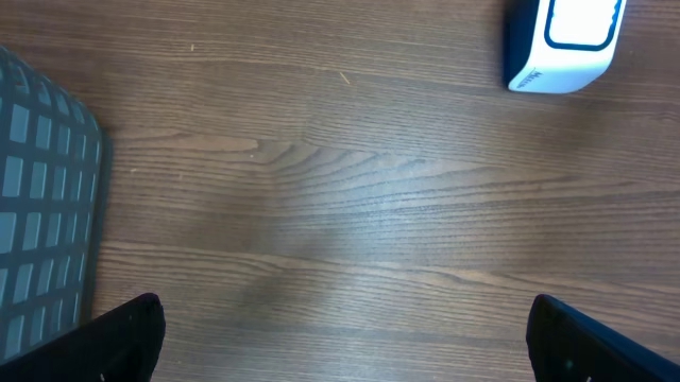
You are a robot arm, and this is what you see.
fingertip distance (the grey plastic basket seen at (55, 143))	0.297 m
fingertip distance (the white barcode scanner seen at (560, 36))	0.386 m
